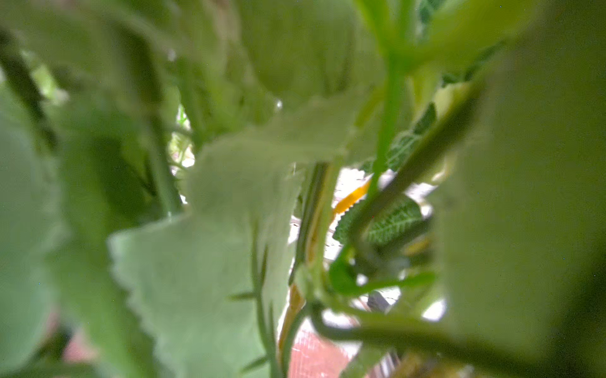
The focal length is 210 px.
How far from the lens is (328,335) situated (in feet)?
0.24

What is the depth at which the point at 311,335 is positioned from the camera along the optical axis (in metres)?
0.07

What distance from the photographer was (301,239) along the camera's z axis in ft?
0.30

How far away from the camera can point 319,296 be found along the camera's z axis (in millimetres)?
90

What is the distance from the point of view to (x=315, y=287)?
0.09 m

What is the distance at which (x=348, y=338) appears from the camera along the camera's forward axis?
7.8 centimetres
